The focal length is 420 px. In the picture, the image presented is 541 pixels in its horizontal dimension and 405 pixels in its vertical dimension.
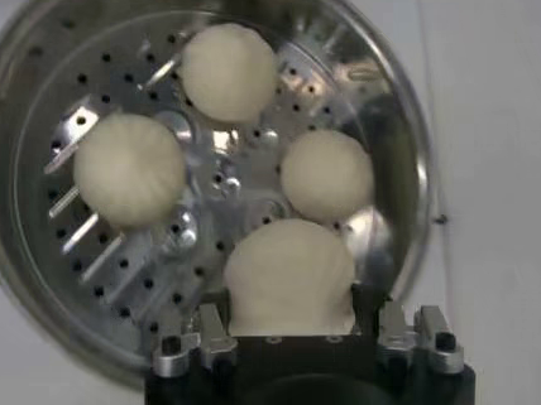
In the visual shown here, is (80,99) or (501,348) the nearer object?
(80,99)

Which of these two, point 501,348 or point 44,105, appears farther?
point 501,348

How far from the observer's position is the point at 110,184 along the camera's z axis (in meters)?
0.27

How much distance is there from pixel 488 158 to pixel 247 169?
0.43 m

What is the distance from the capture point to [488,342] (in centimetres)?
52.3

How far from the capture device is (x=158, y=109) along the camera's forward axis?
0.33 meters

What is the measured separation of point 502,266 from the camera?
0.56 meters

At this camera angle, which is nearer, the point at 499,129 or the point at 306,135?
the point at 306,135

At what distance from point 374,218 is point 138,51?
231 mm

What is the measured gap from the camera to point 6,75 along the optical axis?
24.4 centimetres

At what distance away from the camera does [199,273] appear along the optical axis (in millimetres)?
312

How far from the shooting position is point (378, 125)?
13.36 inches

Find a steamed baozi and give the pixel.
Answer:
(288, 278)

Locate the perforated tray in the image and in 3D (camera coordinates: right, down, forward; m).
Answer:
[120, 246], at (-0.107, 0.032, 0.299)

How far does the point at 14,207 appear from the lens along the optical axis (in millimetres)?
270

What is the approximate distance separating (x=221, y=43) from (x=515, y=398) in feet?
1.78

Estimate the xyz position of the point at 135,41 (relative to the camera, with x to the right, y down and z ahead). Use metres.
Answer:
(-0.106, -0.127, 0.327)

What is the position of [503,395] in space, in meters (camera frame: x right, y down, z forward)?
(0.290, 0.240, 0.509)

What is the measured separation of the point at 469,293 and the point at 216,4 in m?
0.46
